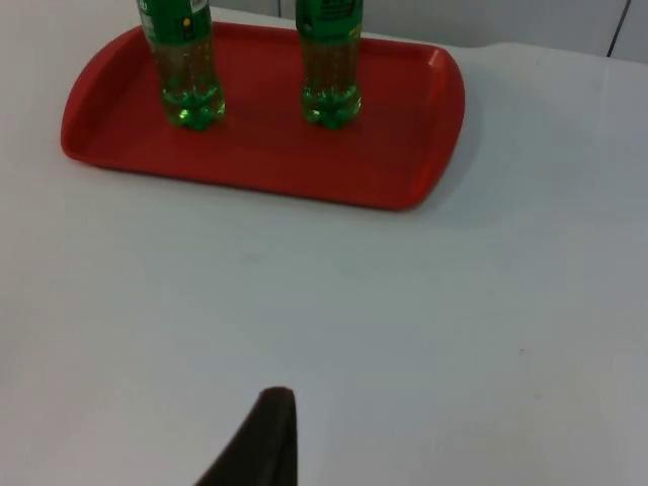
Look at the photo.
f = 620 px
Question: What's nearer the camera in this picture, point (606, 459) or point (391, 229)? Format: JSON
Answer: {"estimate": "point (606, 459)"}

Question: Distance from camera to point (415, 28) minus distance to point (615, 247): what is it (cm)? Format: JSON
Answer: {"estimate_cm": 23.3}

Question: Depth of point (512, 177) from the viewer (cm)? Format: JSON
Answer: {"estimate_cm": 57.4}

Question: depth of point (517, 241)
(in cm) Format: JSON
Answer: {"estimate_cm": 52.2}

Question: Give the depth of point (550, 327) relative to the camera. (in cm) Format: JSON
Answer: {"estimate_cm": 46.6}

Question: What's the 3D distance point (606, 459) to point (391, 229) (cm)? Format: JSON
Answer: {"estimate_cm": 23.8}

